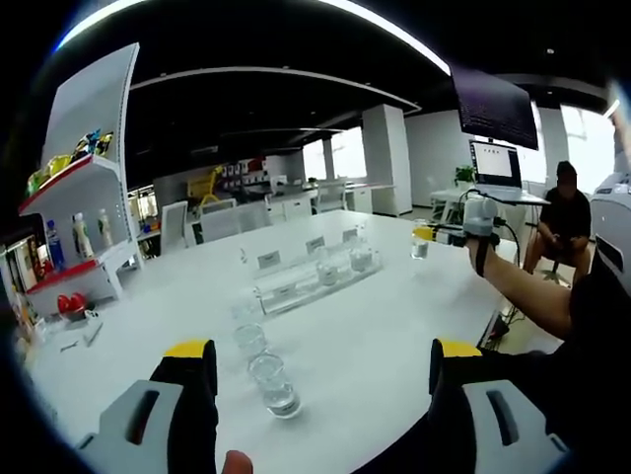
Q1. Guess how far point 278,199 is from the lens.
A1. Point 278,199 sits about 114.7 inches away.

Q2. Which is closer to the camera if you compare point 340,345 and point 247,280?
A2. Point 340,345 is nearer.

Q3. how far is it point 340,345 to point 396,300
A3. About 6.5 inches apart.

